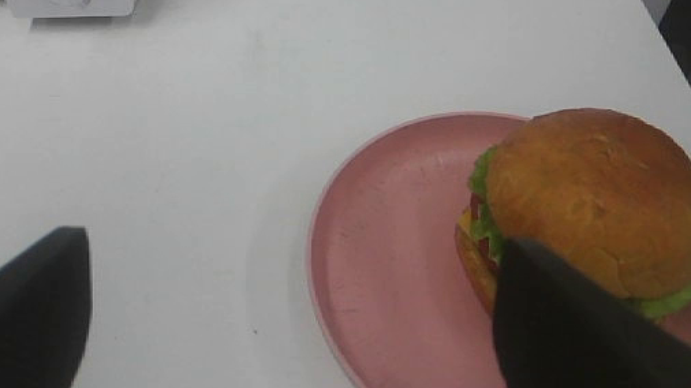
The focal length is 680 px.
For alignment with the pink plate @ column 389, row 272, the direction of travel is right.
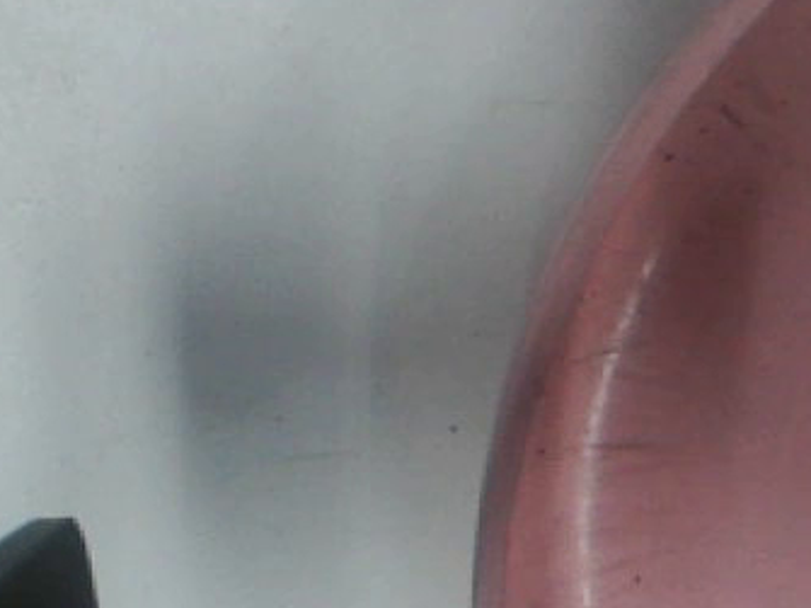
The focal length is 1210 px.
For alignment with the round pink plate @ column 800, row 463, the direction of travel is right.
